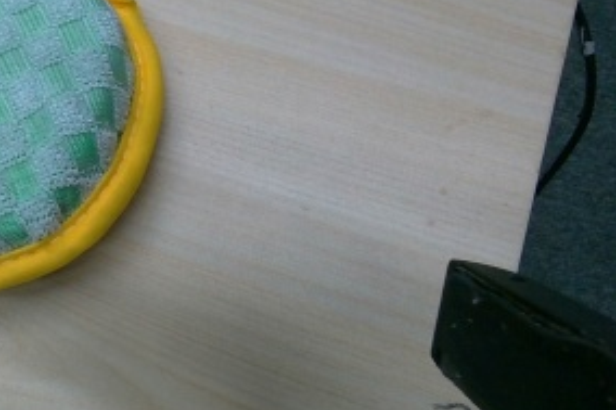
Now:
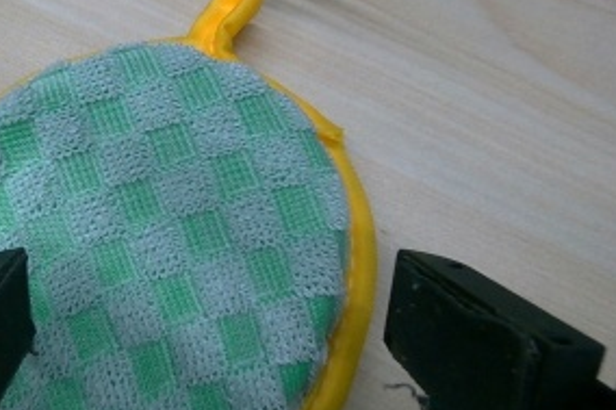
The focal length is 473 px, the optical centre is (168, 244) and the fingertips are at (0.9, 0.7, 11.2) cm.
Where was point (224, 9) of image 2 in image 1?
out of view
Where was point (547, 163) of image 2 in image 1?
[303, 6]
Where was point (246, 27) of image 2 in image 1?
out of view
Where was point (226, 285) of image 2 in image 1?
[28, 92]
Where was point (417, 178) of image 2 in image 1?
[201, 30]
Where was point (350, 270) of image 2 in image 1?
[135, 76]
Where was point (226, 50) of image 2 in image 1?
out of view
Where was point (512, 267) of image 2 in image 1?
[278, 81]
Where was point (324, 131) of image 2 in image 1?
out of view
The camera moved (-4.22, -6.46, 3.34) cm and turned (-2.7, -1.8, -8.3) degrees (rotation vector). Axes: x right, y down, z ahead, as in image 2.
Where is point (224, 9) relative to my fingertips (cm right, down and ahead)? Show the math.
Same point in image 1: out of view, so can't triangulate
Estimated depth ≈ 14.1 cm
Right of the camera = (x - centre x) × depth / focal length = (224 - 168) × 14.1 / 473 = 1.7 cm
Down from the camera = (y - centre y) × depth / focal length = (9 - 244) × 14.1 / 473 = -7.0 cm
From the fingertips = (right, down, depth) - fingertips = (1.7, -7.0, 14.1) - (0.9, 0.7, 11.2) = (0.8, -7.7, 2.9) cm
Between the fingers? no
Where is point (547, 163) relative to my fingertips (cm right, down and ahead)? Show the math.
Same point in image 1: (303, 6)
Lens distortion: small
Without the rotation = (303, 6) rotated by (2.7, 1.8, 8.3) degrees = (359, -1)
Shift in x = 359 - 547 = -188 px
Pixels from centre = 359 - 168 = 191 px
Depth = (focal length × move right - pixels from centre × move ahead) / shift = (473 × (-4.22) - 191 × 3.34) / (-188) = (-1996.06 - 637.94) / (-188) = -2634 / (-188) = 14.0 cm
Right of the camera ≈ 11.4 cm
Down from the camera ≈ -2.4 cm
From the fingertips = (right, down, depth) - fingertips = (11.4, -2.4, 14.0) - (0.9, 0.7, 11.2) = (10.5, -3.1, 2.8) cm
Between the fingers? no
